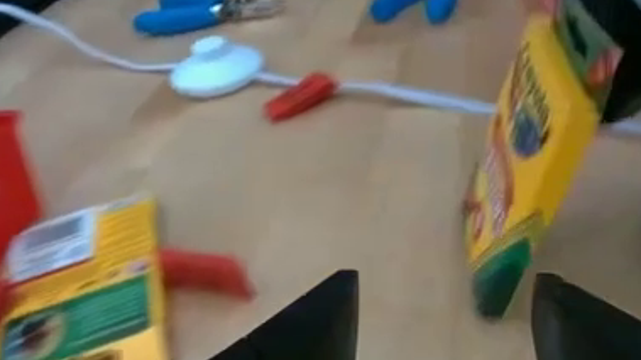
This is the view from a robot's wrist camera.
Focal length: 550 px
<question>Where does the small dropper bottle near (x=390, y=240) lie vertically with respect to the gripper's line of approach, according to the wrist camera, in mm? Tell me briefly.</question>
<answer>I can't answer that: there isn't a small dropper bottle in the photo.</answer>
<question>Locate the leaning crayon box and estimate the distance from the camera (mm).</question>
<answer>(x=526, y=159), 191 mm</answer>
